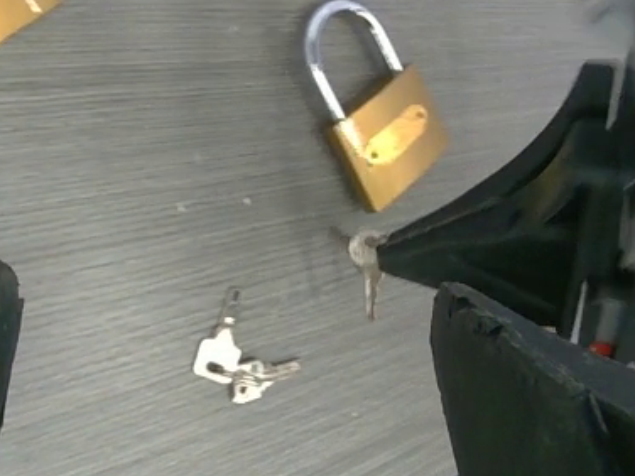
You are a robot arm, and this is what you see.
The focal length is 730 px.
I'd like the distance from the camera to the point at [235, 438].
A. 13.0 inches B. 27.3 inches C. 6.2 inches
A

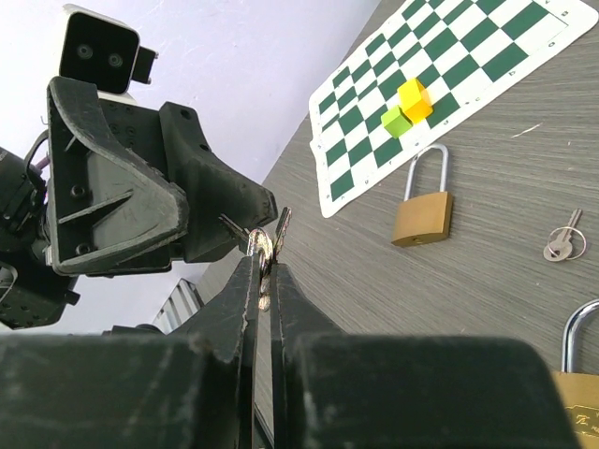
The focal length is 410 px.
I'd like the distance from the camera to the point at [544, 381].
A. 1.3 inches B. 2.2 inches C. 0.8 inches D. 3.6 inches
A

